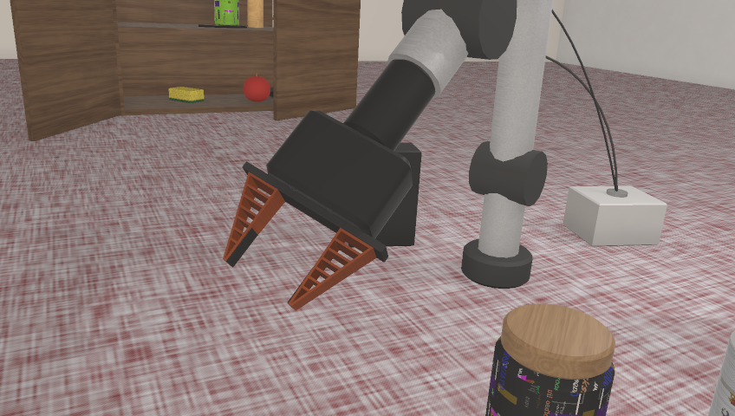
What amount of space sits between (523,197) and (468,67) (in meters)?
2.84

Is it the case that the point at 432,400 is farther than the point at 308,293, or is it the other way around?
the point at 432,400

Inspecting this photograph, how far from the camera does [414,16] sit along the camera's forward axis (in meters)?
0.49

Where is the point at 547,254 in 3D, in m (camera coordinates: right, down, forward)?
(0.252, 0.065, 0.844)

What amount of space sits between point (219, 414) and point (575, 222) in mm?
635

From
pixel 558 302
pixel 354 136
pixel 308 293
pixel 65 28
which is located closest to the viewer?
pixel 308 293

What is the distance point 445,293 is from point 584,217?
0.31 m

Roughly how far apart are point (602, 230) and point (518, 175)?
0.26m

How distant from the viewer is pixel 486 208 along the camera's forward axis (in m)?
0.73

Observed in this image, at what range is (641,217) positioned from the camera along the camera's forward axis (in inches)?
34.51

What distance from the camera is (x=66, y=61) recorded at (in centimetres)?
136.7

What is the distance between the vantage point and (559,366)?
0.33 m

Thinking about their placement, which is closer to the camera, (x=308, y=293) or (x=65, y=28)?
(x=308, y=293)

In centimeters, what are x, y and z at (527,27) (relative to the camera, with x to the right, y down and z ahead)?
(17.1, -19.4, 64.5)

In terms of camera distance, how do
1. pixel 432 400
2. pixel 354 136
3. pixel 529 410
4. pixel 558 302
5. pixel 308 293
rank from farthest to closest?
pixel 558 302
pixel 432 400
pixel 354 136
pixel 308 293
pixel 529 410

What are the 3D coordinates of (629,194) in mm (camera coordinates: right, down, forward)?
(397, -20, 911)

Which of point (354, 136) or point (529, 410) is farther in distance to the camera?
point (354, 136)

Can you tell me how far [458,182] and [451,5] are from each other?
0.72 meters

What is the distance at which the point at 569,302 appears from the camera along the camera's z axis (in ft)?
2.32

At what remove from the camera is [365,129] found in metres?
0.44

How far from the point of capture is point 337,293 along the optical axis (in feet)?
2.29

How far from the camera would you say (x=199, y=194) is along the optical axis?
1016 mm

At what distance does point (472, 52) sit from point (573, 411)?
0.28m
